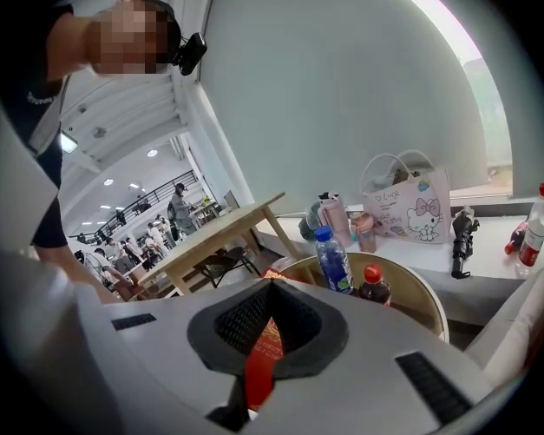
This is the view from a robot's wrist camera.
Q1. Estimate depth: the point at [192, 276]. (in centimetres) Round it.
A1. The point at [192, 276] sits about 193 cm away.

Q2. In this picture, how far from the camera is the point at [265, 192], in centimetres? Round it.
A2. It's roughly 131 cm from the lens.

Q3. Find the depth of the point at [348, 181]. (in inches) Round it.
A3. Around 24 in.

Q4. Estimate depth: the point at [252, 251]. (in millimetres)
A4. Roughly 1865 mm.

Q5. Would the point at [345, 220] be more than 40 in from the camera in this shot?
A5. no

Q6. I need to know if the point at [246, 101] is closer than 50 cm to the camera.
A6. no

